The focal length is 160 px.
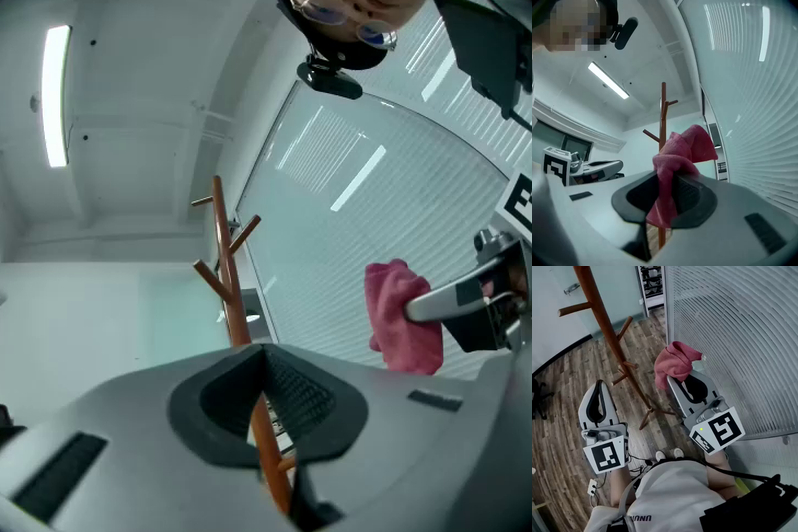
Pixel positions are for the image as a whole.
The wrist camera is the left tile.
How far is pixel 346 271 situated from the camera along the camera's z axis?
0.514 meters

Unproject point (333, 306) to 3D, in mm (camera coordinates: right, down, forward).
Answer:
(237, 145, 552)

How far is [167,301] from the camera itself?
4.430 feet

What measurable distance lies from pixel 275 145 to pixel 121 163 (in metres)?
1.767

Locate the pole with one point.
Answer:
[227, 282]

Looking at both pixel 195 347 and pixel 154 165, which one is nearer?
pixel 195 347

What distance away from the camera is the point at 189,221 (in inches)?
88.48

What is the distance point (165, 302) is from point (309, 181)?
1468 millimetres

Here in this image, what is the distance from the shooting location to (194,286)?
5.193 ft

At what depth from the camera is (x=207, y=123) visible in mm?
1364

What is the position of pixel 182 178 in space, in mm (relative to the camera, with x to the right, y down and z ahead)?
(-1020, -1081, 1741)

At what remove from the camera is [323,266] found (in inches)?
23.46

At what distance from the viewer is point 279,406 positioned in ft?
0.262

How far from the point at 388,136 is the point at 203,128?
1834 millimetres

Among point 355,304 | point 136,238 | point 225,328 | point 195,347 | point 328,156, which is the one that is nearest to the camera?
point 355,304

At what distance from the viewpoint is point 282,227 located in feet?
2.631

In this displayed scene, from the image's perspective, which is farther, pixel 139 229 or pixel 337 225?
pixel 139 229

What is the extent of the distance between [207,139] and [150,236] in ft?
4.466
